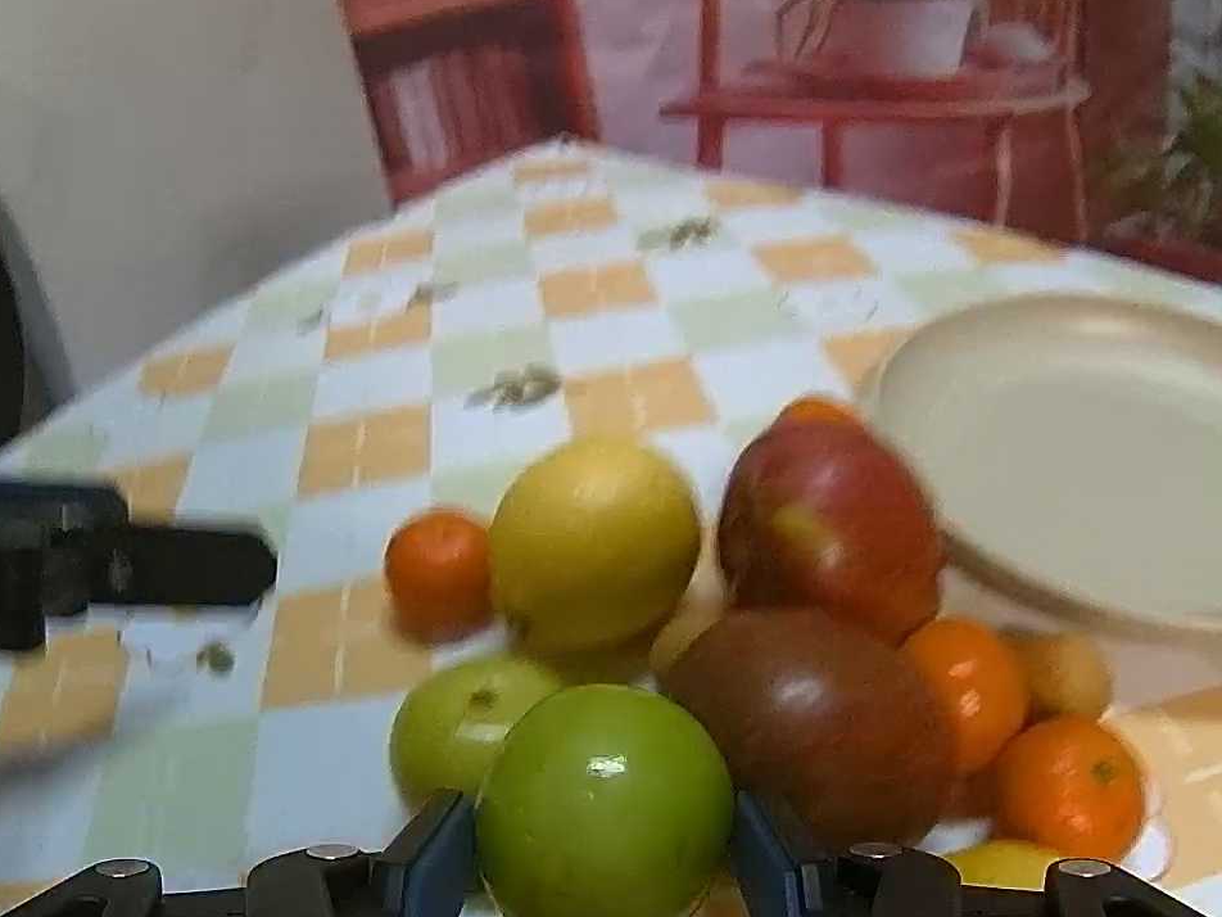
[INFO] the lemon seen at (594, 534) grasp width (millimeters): 56
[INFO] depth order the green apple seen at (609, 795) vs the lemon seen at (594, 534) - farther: lemon
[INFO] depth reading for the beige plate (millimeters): 305
